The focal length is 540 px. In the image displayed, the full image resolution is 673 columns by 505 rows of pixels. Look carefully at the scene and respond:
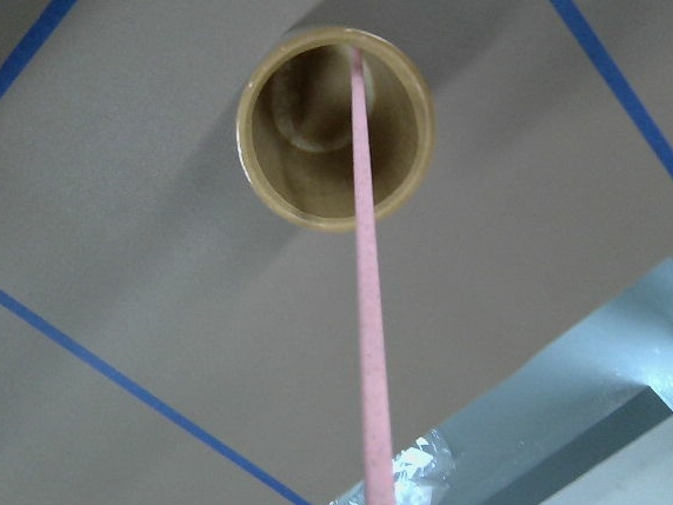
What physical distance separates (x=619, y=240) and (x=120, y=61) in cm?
34.9

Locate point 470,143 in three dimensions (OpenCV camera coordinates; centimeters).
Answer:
(8.6, -7.0, 35.3)

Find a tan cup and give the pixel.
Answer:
[270, 168]

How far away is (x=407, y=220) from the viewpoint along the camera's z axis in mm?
372

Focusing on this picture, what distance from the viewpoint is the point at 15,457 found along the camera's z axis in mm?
434

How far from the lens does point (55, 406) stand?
0.417 meters

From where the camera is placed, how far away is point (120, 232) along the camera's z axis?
36.3 centimetres

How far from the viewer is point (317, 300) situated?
1.289ft

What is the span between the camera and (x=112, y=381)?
1.347 feet

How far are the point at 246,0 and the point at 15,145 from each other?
168mm

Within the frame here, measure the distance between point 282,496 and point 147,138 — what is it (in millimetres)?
319

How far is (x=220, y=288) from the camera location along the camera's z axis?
15.14 inches

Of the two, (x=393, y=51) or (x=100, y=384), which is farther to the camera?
(x=100, y=384)

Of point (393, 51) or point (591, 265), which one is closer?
point (393, 51)

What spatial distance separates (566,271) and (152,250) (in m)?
0.292

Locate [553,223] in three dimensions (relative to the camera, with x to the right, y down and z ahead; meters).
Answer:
(0.150, -0.020, 0.379)

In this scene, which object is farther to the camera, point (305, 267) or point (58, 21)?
point (305, 267)

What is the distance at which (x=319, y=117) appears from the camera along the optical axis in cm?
33.2
